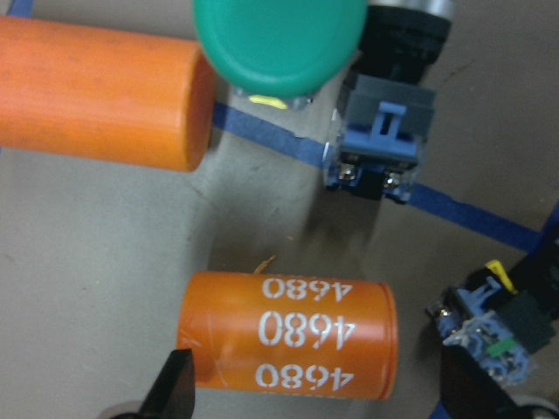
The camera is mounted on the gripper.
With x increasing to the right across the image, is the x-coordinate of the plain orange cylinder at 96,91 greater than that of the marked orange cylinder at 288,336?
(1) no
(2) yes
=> 1
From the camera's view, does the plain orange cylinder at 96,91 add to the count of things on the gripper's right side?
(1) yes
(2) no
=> 2
